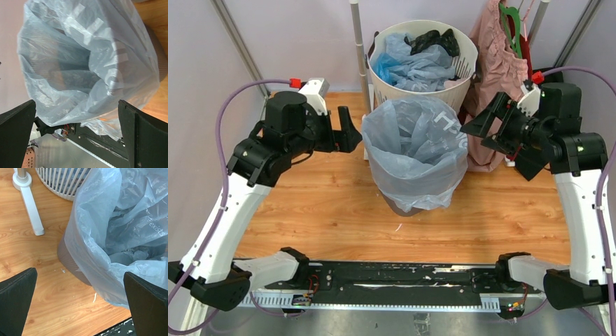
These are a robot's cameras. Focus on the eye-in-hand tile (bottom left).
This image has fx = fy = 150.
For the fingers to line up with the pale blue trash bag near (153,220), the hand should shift 0.152 m to the right.
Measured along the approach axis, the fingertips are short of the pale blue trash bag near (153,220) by 0.178 m.
